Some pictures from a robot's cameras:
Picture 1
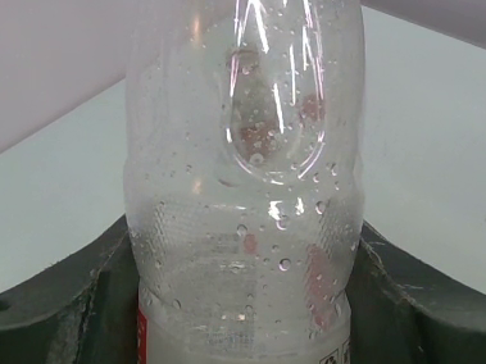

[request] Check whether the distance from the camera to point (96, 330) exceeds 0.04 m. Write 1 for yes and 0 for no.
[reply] 1
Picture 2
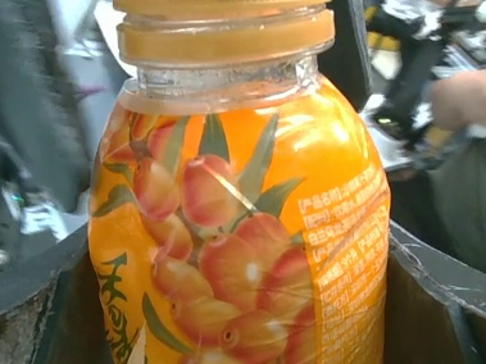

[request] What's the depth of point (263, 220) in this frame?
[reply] approx. 0.082 m
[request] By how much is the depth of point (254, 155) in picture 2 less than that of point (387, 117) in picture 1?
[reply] 0.562 m
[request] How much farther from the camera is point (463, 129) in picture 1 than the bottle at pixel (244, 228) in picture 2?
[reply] 0.530 m
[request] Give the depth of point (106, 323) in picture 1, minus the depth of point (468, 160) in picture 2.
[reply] -0.852 m
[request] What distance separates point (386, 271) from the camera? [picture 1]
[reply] approx. 0.093 m
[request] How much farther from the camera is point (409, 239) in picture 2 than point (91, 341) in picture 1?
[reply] 0.025 m
